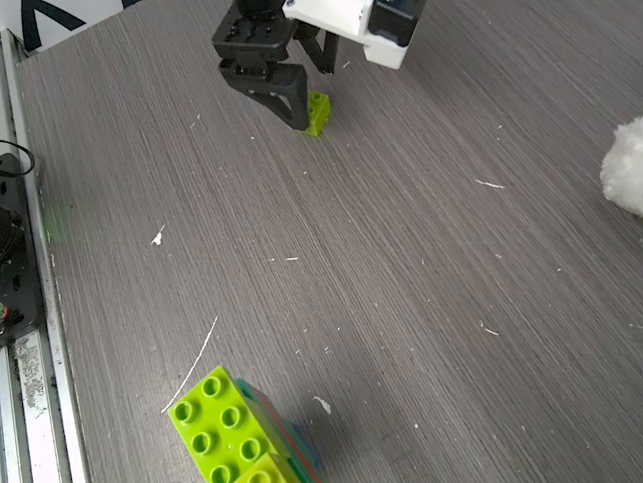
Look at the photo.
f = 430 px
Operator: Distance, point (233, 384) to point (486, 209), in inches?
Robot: ~9.8 in
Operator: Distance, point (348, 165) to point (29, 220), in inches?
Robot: ~12.6 in
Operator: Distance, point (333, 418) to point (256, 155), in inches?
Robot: ~9.4 in
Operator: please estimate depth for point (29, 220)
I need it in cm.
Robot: ~43.1 cm
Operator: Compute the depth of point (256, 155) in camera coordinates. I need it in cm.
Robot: ~42.2 cm
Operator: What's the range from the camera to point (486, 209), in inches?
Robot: ~13.9 in
